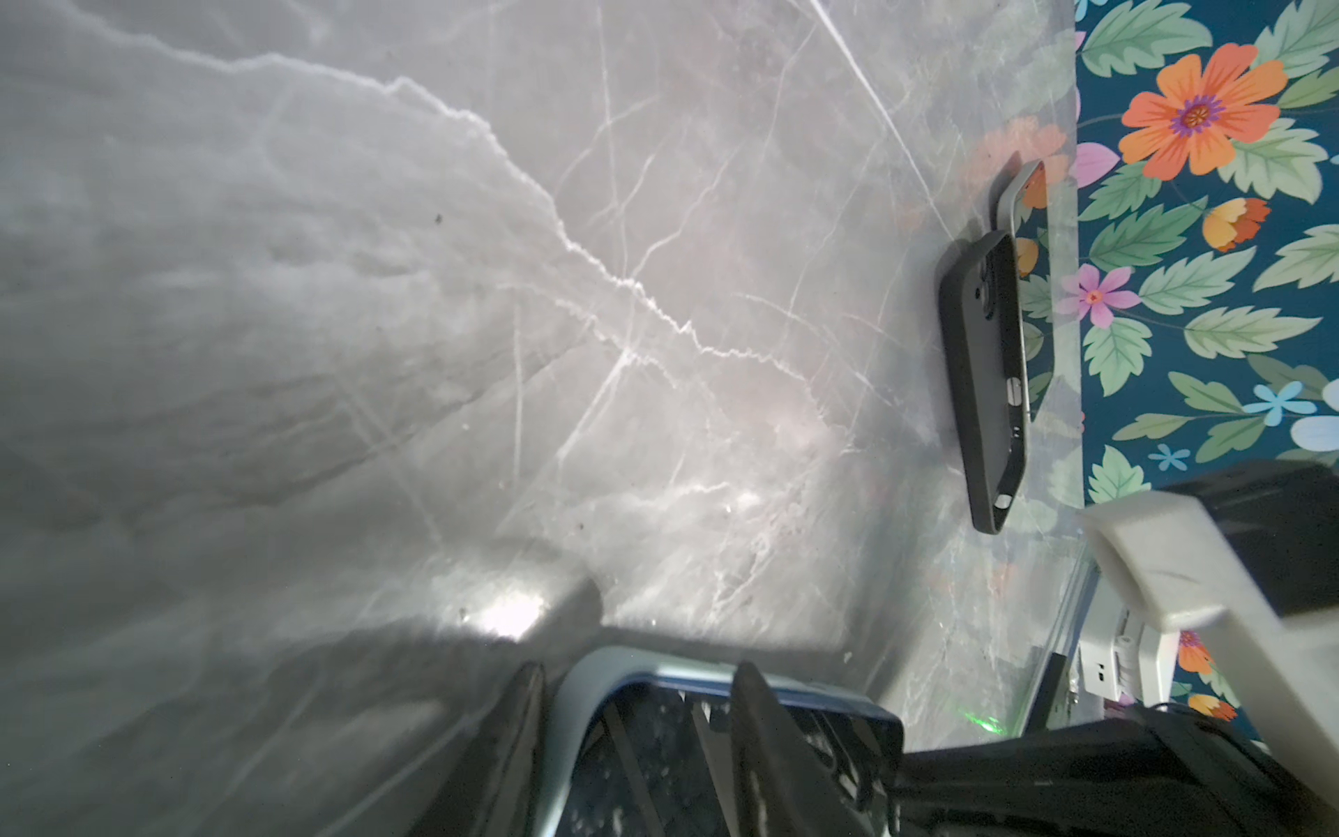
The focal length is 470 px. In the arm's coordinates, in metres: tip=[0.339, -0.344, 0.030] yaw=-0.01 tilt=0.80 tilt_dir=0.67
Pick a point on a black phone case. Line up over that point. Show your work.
Black phone case: at (978, 289)
Spot straight below the gripper: (634, 690)
Error right in the image ~ 0.223 m
Error up in the image ~ 0.115 m
Image right, in the arm's axes = (cos(yaw), sin(yaw)) = (cos(-0.01), sin(-0.01)) = (1.000, -0.010)
Image up, in the arm's axes = (-sin(yaw), cos(yaw)) = (0.010, 1.000)
Move = error right * image right + error up * image up = 0.223 * (1.000, -0.010) + 0.115 * (0.010, 1.000) = (0.224, 0.113) m
Target = tip + move = (0.339, -0.344) + (0.224, 0.113) = (0.563, -0.231) m
Length of the move = sqrt(0.224**2 + 0.113**2) = 0.251 m
Lined up before the move (within 0.02 m)? 0.251 >= 0.02, so no
